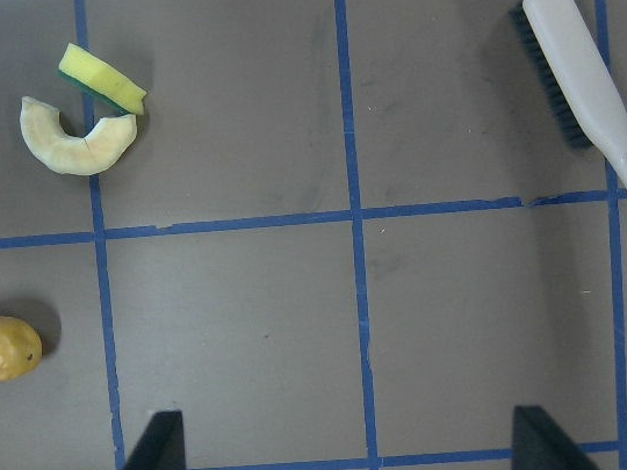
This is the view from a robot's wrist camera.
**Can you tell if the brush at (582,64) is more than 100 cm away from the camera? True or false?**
False.

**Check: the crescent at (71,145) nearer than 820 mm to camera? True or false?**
True.

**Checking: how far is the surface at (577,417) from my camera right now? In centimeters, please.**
Approximately 51.6 cm.

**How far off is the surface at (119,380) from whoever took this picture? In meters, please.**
About 0.518 m.

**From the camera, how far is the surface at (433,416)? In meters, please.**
Maybe 0.518 m.

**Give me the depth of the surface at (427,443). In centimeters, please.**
52.0 cm, roughly.

